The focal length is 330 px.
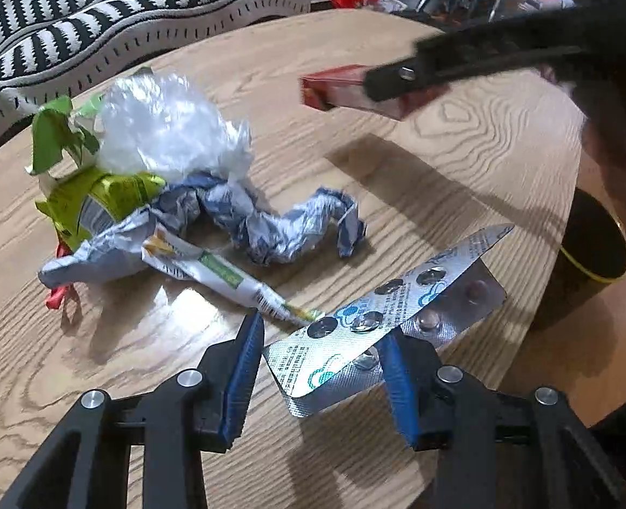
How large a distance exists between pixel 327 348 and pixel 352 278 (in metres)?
0.078

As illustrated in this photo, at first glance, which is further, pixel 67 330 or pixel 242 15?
pixel 242 15

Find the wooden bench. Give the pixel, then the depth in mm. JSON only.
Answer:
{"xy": [450, 134], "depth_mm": 276}

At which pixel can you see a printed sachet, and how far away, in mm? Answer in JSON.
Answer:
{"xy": [217, 269], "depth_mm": 172}

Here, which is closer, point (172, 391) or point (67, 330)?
point (172, 391)

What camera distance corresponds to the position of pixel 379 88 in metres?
0.152

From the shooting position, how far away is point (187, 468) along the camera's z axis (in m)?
0.050

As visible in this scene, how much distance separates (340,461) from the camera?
0.432ft

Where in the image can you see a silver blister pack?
[385, 314]

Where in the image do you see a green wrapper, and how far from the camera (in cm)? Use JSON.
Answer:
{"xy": [98, 199], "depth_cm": 16.8}

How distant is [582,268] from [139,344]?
1.916 ft

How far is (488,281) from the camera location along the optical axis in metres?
0.141

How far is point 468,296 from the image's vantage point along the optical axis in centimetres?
13.7

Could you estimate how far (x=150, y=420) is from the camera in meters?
0.062

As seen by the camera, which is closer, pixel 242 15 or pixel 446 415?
pixel 446 415

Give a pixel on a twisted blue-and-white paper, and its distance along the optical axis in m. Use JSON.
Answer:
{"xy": [260, 215], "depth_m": 0.178}

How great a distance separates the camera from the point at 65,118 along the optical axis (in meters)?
0.141

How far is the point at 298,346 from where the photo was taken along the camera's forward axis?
0.119 metres

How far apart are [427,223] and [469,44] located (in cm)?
13.9

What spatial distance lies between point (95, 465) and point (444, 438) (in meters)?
0.076

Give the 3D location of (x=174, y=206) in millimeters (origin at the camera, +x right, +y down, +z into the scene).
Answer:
(-81, -27, 181)

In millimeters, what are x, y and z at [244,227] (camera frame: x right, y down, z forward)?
(-36, -14, 171)
